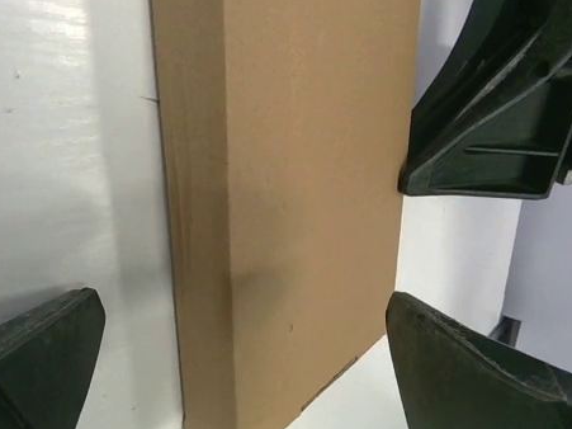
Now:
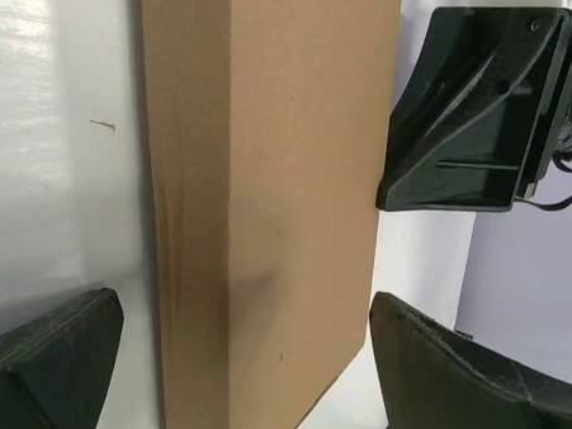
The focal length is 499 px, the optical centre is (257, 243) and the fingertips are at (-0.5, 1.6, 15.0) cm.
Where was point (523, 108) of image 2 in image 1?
[568, 90]
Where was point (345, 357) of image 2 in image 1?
[367, 338]
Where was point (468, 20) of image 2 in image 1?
out of view
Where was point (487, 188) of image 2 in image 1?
[524, 174]
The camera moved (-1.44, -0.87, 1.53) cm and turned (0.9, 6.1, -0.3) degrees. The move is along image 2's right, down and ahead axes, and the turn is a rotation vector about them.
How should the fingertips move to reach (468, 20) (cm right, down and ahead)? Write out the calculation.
Same point in image 1: out of view, so can't triangulate
Depth ≈ 26.4 cm
Right of the camera ≈ 11.3 cm
Down from the camera ≈ -11.9 cm
Offset = (right, down, depth) - fingertips = (11.3, -11.9, 26.4) - (-0.5, 1.6, 15.0) = (11.8, -13.5, 11.4) cm
Would closing now pinch that exact spot? no
